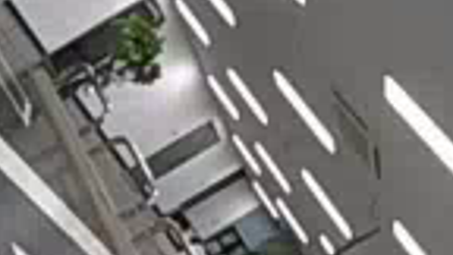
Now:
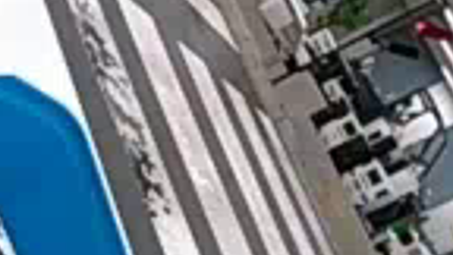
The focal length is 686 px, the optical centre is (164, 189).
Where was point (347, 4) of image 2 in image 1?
out of view
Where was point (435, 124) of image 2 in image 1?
out of view
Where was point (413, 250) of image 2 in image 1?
out of view
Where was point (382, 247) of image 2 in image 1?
out of view
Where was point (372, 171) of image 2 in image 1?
out of view
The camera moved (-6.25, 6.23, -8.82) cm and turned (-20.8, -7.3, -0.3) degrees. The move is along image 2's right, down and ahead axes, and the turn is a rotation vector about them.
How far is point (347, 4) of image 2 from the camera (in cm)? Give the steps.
Same point in image 1: out of view, so can't triangulate
Depth by eye ≈ 876.3 cm
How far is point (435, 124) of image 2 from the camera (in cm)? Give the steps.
Same point in image 1: out of view, so can't triangulate
Depth by eye ≈ 997.3 cm
